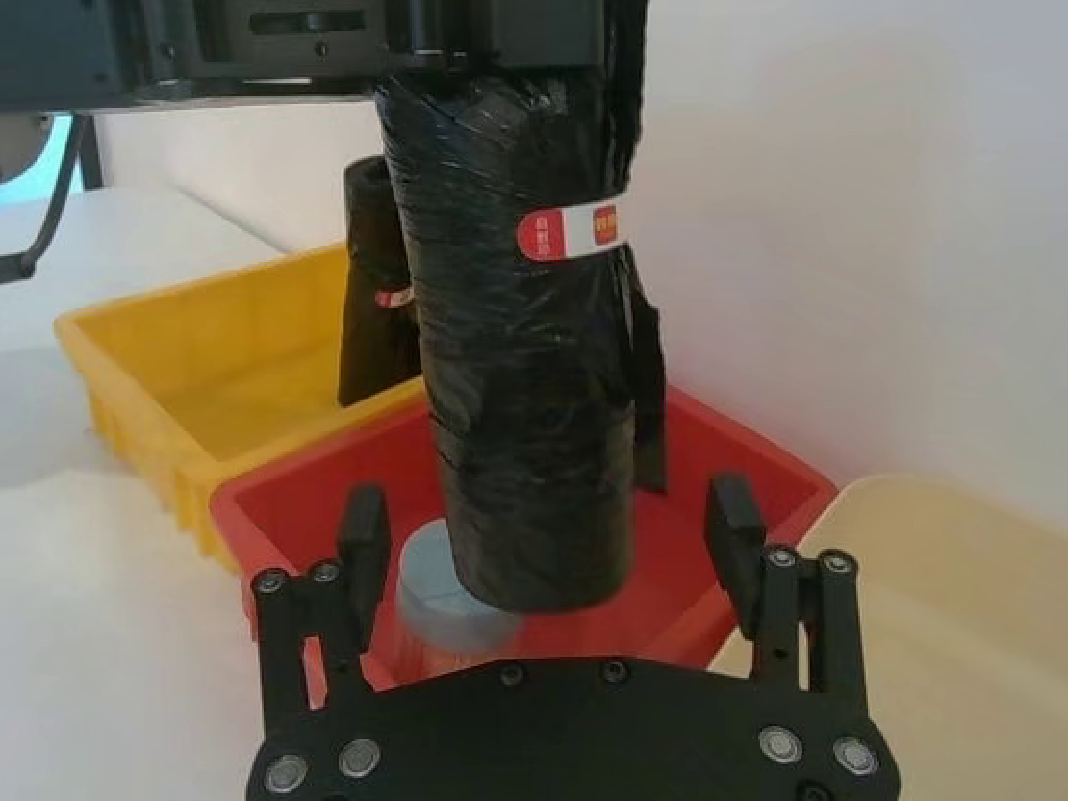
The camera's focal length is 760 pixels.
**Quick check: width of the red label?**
1.1 centimetres

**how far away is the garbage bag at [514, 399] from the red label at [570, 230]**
3.8 centimetres

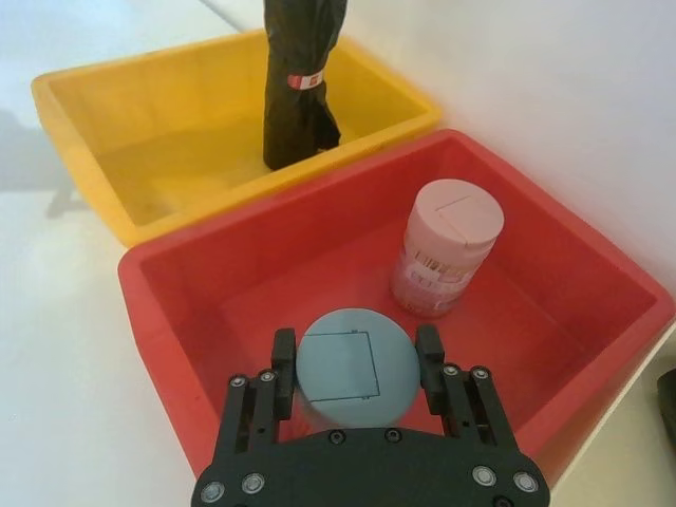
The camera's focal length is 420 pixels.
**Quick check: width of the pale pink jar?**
4.6 centimetres

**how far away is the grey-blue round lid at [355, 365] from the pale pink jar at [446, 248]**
8.9 centimetres

